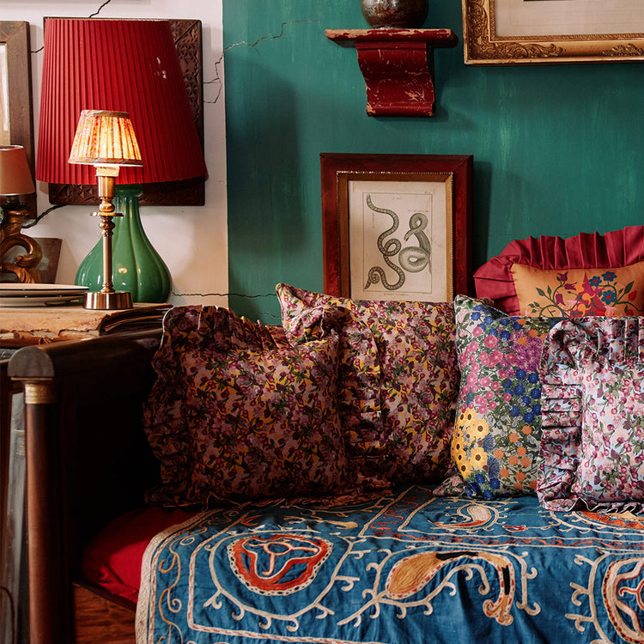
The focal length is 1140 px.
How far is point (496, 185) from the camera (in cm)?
287.6
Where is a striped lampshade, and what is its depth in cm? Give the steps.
Position in the image: (115, 88)
Edge pixels: (46, 20), (185, 178)
Apparent span = √((185 − 46)² + (178 − 20)²) = 210 px
Actual span ≈ 49.1 cm
Distance from the camera = focal length × actual span ÷ apparent span = 1140 × 49.1 ÷ 210 = 266.5 cm
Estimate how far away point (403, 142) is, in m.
2.885
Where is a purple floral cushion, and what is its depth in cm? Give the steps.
Position in the image: (242, 411)
Edge pixels: (154, 356), (345, 476)
Apparent span = √((345 − 154)² + (476 − 356)²) = 226 px
Actual span ≈ 46.5 cm
Distance from the camera = focal length × actual span ÷ apparent span = 1140 × 46.5 ÷ 226 = 234.6 cm
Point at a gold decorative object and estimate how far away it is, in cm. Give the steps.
Position in the image: (106, 160)
Edge pixels: (105, 110), (108, 307)
Apparent span = √((108 − 105)² + (307 − 110)²) = 197 px
Actual span ≈ 44.0 cm
Distance from the camera = focal length × actual span ÷ apparent span = 1140 × 44.0 ÷ 197 = 254.6 cm
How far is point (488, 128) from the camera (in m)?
2.860
